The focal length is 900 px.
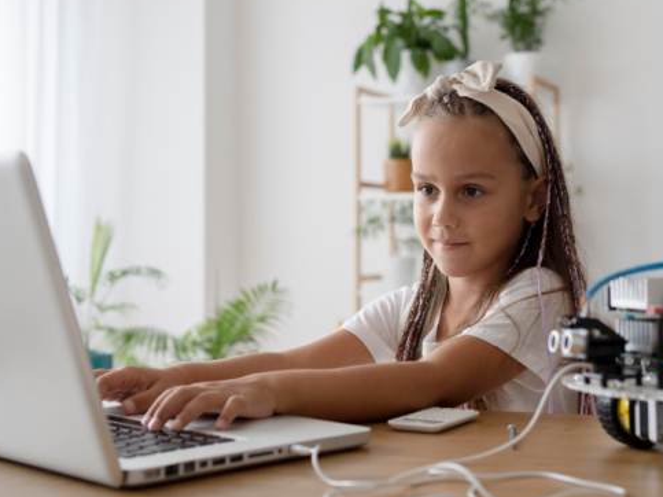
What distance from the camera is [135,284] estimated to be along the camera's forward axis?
384 cm

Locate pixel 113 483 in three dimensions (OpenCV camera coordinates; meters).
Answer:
(-0.15, 0.16, 0.60)

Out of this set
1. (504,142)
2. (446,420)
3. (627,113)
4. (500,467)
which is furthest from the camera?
(627,113)

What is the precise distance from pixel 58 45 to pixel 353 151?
4.04ft

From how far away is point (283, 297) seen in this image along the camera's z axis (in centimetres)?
375

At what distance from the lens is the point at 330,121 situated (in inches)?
145

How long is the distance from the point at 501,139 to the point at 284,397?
1.66 feet

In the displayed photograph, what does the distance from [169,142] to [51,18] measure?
68cm

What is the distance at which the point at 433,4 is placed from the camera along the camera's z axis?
11.3 ft

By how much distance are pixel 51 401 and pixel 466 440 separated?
358 mm

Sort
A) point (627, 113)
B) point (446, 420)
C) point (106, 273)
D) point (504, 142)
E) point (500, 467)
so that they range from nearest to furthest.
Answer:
point (500, 467), point (446, 420), point (504, 142), point (627, 113), point (106, 273)

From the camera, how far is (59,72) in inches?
136

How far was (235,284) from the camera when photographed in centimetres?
385

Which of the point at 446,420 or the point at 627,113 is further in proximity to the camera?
the point at 627,113

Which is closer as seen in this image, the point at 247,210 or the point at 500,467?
the point at 500,467

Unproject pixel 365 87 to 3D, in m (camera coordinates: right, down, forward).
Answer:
(0.14, -0.64, 3.58)

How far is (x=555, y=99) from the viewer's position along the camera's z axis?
126 inches

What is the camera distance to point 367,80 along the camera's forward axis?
360cm

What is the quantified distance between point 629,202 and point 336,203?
114cm

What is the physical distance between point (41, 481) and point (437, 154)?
0.70 meters

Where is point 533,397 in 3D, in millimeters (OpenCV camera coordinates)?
(256, 190, 1150)

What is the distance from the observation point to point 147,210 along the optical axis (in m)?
3.80

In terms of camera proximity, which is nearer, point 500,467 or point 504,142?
point 500,467
